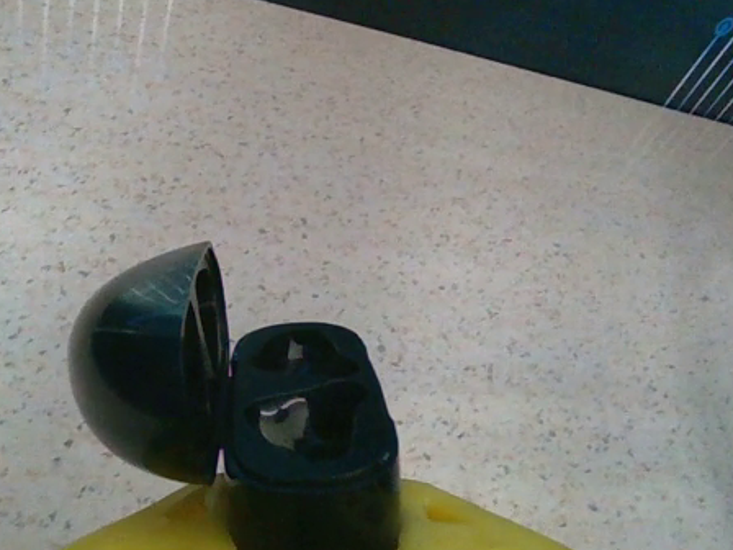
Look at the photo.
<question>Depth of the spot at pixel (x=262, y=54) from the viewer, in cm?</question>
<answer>About 44.7 centimetres</answer>
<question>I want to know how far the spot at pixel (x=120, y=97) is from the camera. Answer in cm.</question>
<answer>About 35.0 centimetres</answer>
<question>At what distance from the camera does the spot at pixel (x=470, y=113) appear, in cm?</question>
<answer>About 50.2 centimetres</answer>
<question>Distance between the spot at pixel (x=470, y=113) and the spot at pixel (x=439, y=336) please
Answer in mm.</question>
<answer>About 249 millimetres</answer>
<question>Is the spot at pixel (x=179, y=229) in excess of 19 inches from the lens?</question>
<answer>No</answer>
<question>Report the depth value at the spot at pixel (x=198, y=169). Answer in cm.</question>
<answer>About 33.1 centimetres</answer>
